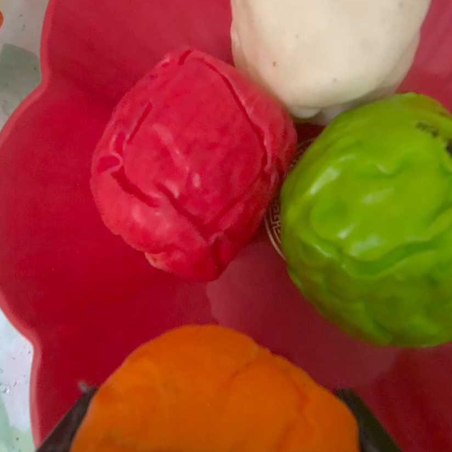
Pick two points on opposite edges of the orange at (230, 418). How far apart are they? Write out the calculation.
Physical size: about 5.4 cm
Edge pixels: (84, 418), (353, 418)
Apparent size = 353 - 84 = 269 px
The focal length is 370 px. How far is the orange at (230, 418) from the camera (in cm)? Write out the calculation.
Distance from the camera = focal length * physical size / apparent size = 370 * 5.4 / 269 = 7.4 cm
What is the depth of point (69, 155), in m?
0.145
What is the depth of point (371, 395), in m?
0.146
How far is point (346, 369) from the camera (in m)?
0.150
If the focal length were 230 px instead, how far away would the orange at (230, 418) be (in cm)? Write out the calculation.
Distance from the camera = focal length * physical size / apparent size = 230 * 5.4 / 269 = 4.6 cm
